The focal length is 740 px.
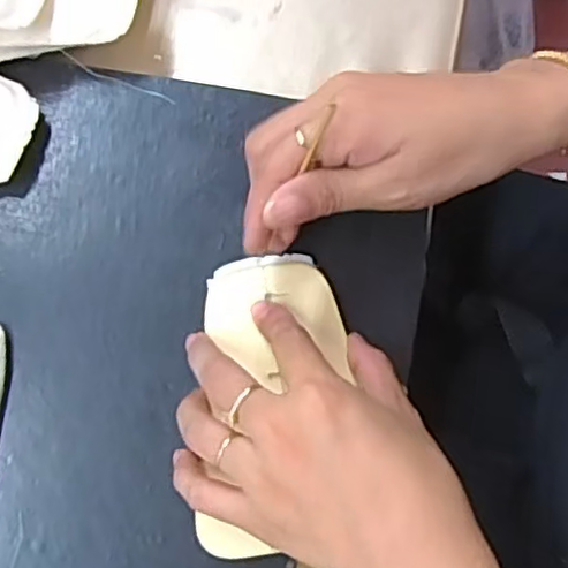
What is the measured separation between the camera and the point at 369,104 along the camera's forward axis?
0.303 metres

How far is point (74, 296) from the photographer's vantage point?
1.248ft

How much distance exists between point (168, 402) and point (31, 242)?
11.0 centimetres

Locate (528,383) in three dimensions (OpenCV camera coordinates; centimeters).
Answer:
(13.2, 5.3, 41.1)

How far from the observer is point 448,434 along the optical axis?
41.8cm

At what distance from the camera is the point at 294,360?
1.033 ft

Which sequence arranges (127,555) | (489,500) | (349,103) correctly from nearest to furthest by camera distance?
1. (349,103)
2. (127,555)
3. (489,500)

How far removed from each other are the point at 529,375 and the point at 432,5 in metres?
0.219

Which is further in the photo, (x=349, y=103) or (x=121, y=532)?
(x=121, y=532)

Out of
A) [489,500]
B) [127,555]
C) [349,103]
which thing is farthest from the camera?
[489,500]

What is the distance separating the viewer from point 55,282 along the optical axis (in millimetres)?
379

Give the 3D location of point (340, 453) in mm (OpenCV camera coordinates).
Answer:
(21, 65, 290)

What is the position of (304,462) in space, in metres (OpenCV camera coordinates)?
(0.008, 0.070, 0.293)

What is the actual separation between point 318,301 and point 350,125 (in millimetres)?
104

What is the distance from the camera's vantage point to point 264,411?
0.309 metres

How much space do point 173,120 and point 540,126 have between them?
0.615ft

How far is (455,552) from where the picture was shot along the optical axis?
282mm

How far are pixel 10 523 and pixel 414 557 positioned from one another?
19.7cm

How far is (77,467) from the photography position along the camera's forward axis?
364mm

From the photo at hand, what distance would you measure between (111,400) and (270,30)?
230 mm

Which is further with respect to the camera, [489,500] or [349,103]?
[489,500]

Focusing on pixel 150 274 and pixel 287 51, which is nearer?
pixel 150 274

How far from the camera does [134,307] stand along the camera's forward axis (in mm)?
382
